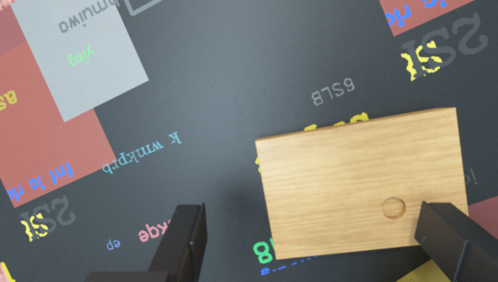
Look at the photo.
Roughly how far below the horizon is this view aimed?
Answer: About 80 deg
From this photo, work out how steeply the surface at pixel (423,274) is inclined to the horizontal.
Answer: About 90 deg
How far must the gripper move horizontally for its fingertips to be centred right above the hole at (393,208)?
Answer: About 4.1 centimetres
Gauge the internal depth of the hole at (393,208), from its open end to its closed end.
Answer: About 0.4 centimetres
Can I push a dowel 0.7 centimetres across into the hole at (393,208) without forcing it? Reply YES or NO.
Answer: YES
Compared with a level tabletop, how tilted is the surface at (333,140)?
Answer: About 0 deg
